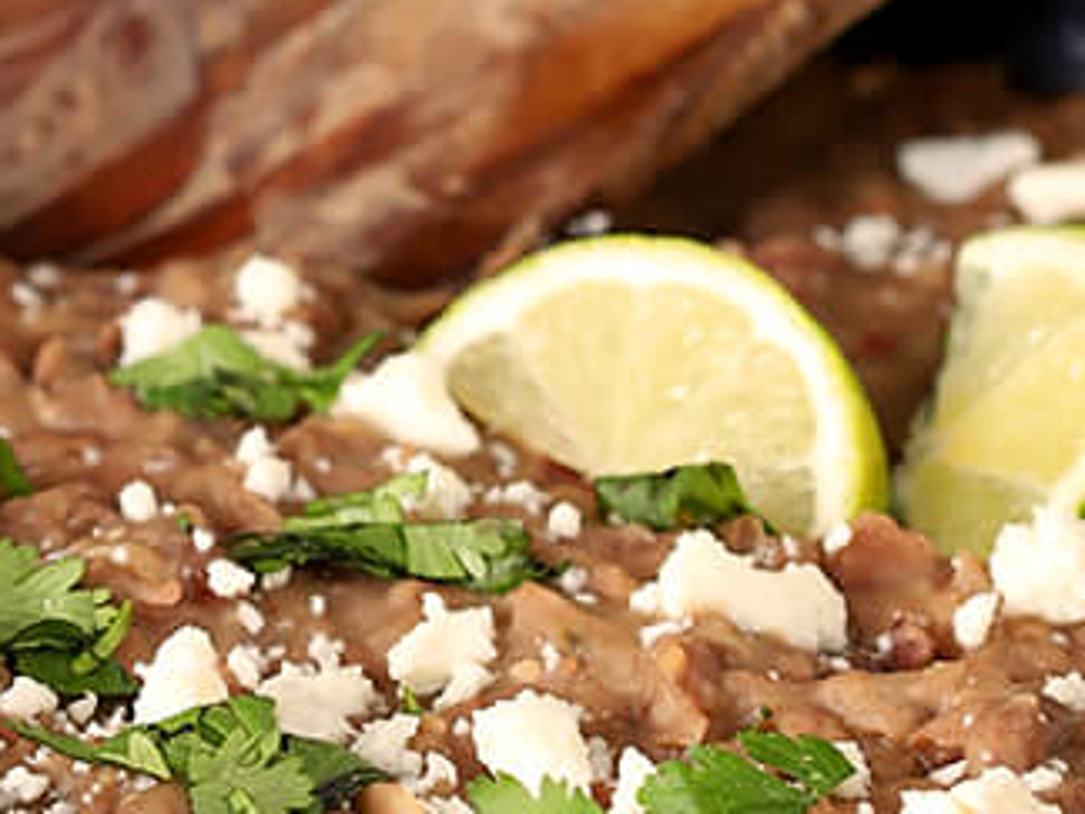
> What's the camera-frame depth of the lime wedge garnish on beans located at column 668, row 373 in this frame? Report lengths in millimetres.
About 683 mm.
